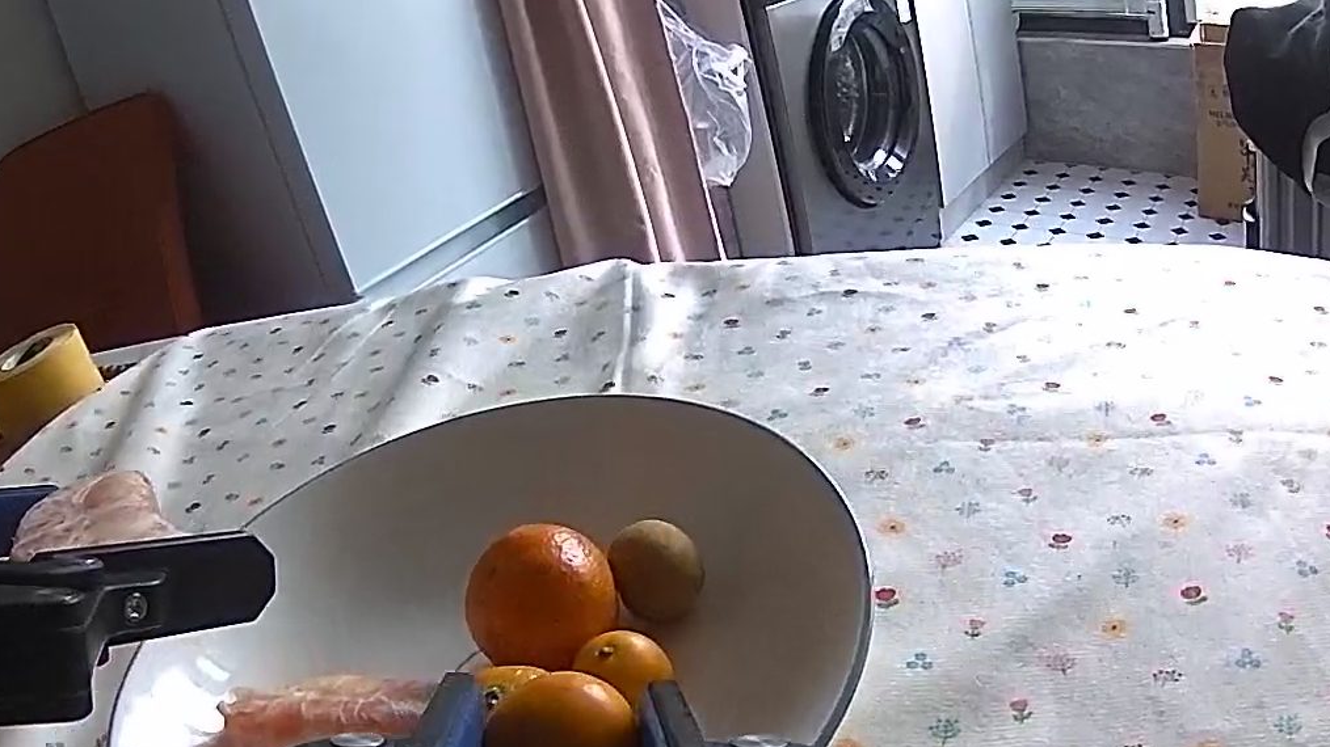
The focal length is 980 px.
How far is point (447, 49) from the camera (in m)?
1.110
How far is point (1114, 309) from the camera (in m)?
0.357
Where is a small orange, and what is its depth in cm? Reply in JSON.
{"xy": [542, 591], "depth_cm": 24.8}
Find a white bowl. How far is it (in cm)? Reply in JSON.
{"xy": [375, 549], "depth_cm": 31.8}
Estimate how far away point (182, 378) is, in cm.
55.8
